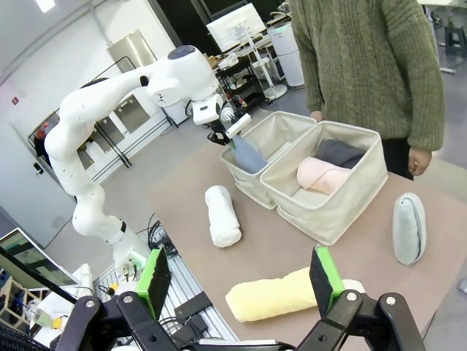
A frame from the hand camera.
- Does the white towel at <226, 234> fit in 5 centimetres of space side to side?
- no
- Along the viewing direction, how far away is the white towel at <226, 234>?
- 71.7 centimetres
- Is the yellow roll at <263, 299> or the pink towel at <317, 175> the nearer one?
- the yellow roll
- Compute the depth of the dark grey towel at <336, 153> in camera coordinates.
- 70.1 centimetres
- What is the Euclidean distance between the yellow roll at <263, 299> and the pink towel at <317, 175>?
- 36.5 centimetres
